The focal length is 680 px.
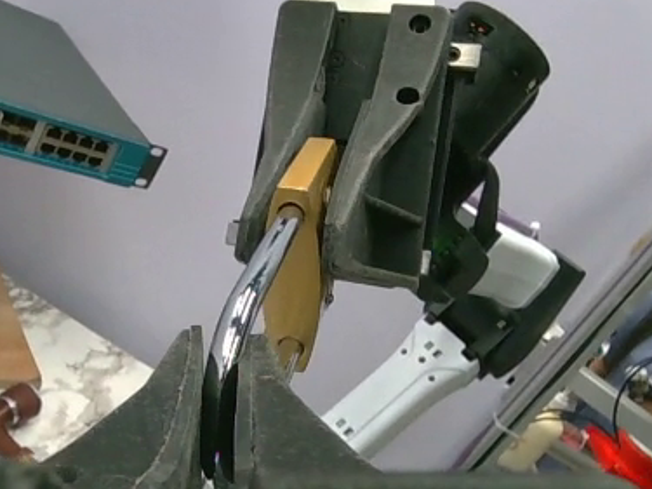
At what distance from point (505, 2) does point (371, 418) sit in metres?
0.459

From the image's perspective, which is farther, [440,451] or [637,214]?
[440,451]

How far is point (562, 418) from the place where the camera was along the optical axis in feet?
3.862

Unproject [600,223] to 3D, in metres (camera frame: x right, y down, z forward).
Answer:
(0.311, -0.023, 0.811)

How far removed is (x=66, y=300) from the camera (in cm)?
88.3

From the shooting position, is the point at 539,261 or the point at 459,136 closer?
the point at 459,136

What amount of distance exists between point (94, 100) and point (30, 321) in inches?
13.17

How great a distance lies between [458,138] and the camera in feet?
1.100

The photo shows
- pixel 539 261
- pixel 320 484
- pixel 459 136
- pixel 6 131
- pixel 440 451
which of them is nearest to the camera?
pixel 320 484

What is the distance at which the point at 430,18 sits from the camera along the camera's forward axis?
24.5 centimetres

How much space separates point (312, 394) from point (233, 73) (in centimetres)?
42.7

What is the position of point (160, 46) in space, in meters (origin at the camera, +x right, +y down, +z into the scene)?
(-0.192, -0.230, 0.779)

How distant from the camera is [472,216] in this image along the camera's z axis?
40.6 cm

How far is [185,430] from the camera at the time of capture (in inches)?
3.55

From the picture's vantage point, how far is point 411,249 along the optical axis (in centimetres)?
24.5

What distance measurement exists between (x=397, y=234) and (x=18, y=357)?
60.5 cm

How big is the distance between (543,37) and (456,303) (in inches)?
12.77

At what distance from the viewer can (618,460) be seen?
140.8cm

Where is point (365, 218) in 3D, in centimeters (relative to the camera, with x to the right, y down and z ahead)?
(1.2, -0.8, 21.3)

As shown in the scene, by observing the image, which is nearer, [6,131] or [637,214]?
[6,131]

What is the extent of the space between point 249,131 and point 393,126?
1.977 ft

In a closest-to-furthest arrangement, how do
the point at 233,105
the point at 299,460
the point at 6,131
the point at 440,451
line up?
1. the point at 299,460
2. the point at 6,131
3. the point at 233,105
4. the point at 440,451

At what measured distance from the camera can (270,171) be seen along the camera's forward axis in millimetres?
200
